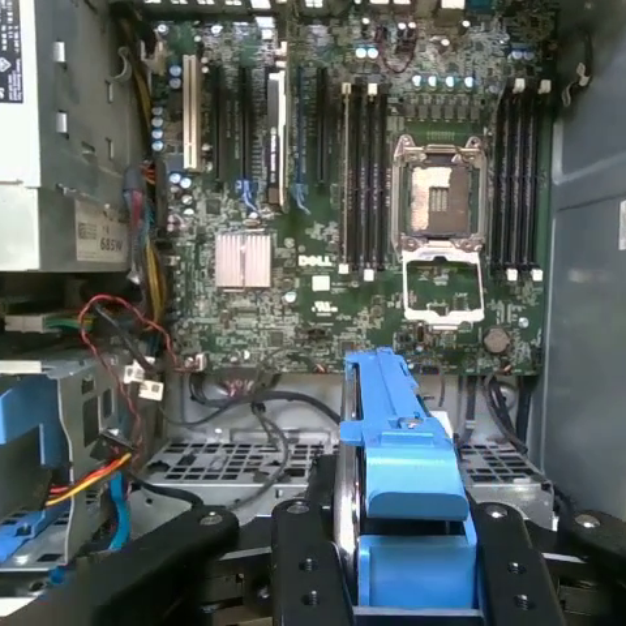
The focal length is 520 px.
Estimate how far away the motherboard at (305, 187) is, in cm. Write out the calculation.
Real size: about 31.9 cm
Edge pixels: (158, 187), (548, 187)
Apparent size = 548 - 158 = 390 px
Distance = focal length * real size / apparent size = 520 * 31.9 / 390 = 42.5 cm
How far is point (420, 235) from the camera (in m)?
0.424
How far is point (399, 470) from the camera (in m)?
0.103
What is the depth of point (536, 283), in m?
0.435
